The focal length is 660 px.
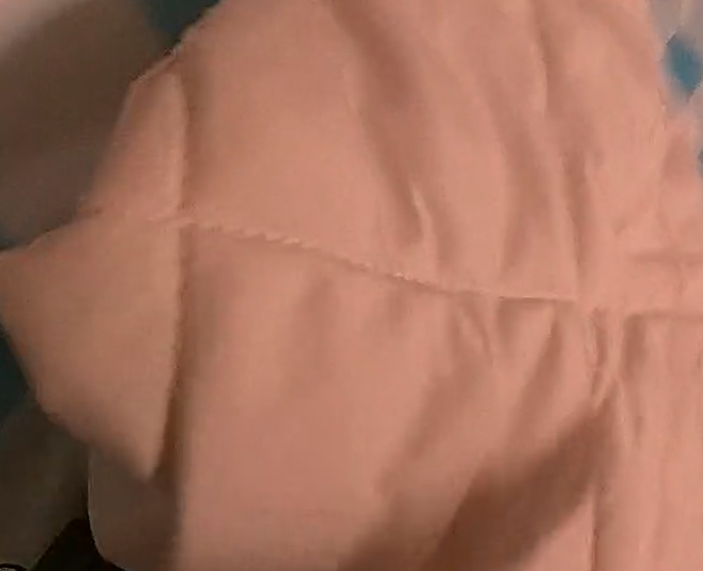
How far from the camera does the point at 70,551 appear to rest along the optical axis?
0.259 feet

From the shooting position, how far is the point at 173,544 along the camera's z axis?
0.253 feet

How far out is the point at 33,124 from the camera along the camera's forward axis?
0.298 feet

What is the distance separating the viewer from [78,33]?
0.096 m

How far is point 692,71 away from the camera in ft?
1.667

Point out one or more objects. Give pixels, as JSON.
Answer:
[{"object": "white quilted padded garment", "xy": [408, 309]}]

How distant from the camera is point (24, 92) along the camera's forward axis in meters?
0.089

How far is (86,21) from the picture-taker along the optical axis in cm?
9.7

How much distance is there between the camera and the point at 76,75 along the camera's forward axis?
0.318ft
